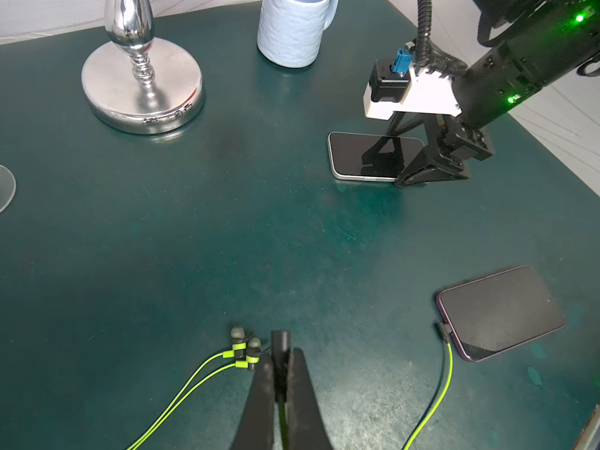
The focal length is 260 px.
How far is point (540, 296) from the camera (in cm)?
31.4
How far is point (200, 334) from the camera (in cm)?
24.3
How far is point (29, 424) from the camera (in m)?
0.199
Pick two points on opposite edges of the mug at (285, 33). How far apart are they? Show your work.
True span ≈ 9.8 cm
Opposite edges: (258, 33), (322, 33)
Span in the image = 322 - 258 = 64 px
